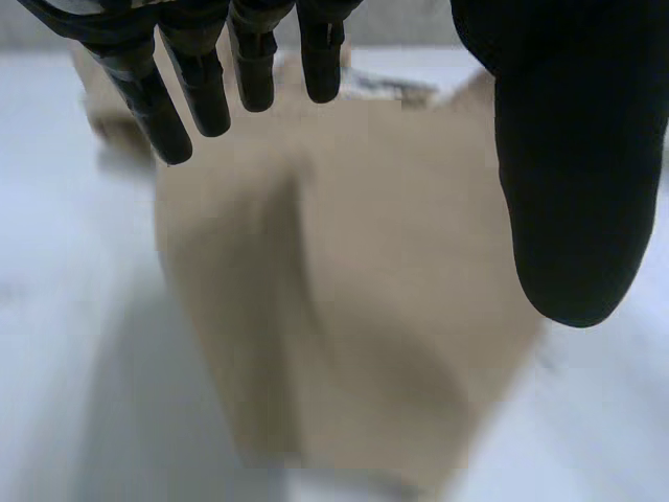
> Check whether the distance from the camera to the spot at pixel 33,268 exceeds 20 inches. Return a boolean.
False
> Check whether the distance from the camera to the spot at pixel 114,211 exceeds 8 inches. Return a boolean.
True
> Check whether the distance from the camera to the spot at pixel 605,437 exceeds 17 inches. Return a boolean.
False
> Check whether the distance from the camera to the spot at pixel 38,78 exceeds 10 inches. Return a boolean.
True
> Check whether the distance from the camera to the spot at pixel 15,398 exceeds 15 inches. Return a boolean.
False
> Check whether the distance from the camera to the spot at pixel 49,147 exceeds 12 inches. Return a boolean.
True
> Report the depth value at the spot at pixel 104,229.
~13.2 inches.
